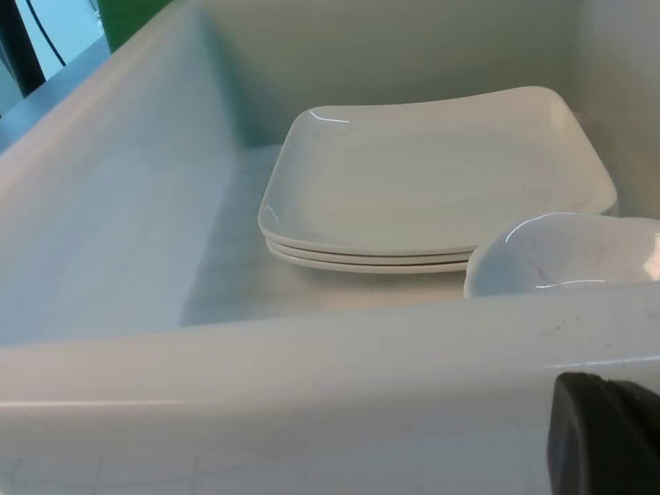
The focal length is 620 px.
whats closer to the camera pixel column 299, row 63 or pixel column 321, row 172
pixel column 321, row 172
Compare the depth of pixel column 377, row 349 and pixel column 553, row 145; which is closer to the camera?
pixel column 377, row 349
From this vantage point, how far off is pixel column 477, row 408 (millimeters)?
131 millimetres
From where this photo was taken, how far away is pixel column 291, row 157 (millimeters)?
469 millimetres
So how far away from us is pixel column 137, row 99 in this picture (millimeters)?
386 millimetres
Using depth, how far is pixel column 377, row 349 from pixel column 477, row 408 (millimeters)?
25 millimetres
